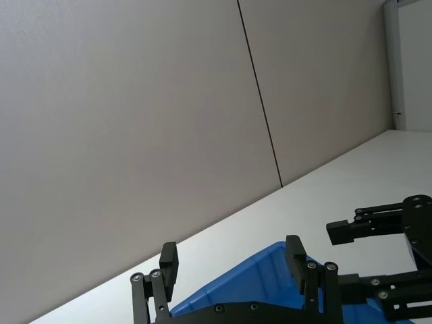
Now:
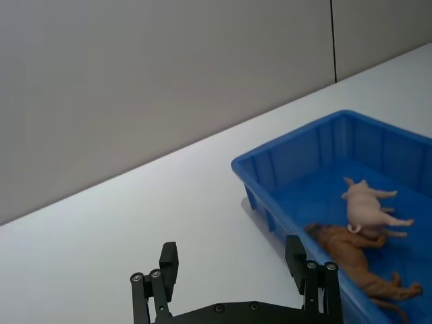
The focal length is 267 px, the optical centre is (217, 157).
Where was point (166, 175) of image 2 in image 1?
[108, 314]
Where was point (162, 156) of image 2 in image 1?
[107, 283]
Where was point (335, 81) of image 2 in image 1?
[281, 185]
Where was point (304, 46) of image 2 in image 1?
[248, 158]
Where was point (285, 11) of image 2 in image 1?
[225, 132]
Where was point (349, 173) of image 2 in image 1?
hidden
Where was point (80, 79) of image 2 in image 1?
[15, 215]
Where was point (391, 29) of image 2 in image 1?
[323, 136]
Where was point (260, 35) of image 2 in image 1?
[204, 153]
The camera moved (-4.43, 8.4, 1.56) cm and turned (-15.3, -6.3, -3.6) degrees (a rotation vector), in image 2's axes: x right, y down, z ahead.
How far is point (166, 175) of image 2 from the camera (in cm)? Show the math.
In image 1: (108, 314)
Lens distortion: small
Without the rotation = (108, 314) rotated by (15.3, 6.3, 3.6) degrees = (144, 221)
Disparity in y = 221 − 175 = 46 px
Pixels from centre = 221 − 157 = 64 px
Depth = (focal length × move down − pixels from centre × move ahead) ÷ disparity = (267 × 8.4 − 64 × 1.56) ÷ 46 = (2242.8 − 99.84) ÷ 46 = 2142.96 ÷ 46 = 46.6 cm
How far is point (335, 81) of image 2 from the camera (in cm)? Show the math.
In image 1: (281, 185)
Lens distortion: small
Without the rotation = (281, 185) rotated by (15.3, 6.3, 3.6) degrees = (314, 118)
Disparity in y = 118 − 81 = 37 px
Pixels from centre = 118 − 157 = -39 px
Depth = (focal length × move down − pixels from centre × move ahead) ÷ disparity = (267 × 8.4 − (-39) × 1.56) ÷ 37 = (2242.8 − (-60.84)) ÷ 37 = 2303.64 ÷ 37 = 62.3 cm
